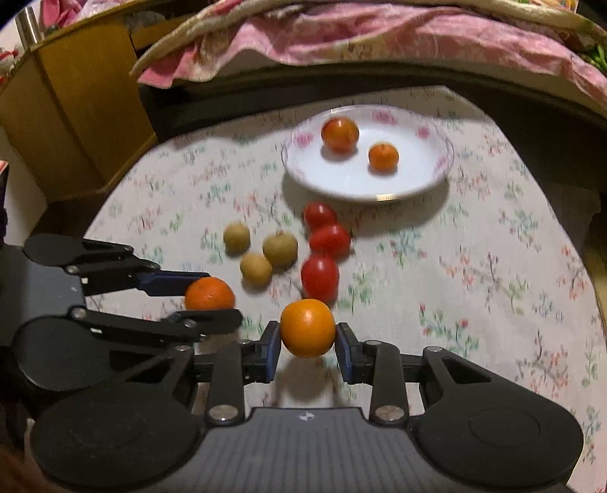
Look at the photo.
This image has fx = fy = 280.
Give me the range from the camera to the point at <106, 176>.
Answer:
It's roughly 648 millimetres from the lens.
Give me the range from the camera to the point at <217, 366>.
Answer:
It's roughly 79 millimetres from the lens.
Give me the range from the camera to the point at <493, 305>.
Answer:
It's roughly 186 millimetres from the lens.
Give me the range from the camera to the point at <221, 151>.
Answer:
It's roughly 373 millimetres from the lens.
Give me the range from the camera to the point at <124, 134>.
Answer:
It's roughly 667 millimetres from the lens.
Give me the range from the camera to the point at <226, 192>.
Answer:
It's roughly 315 millimetres from the lens.
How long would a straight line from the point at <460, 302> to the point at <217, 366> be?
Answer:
Close to 186 millimetres.
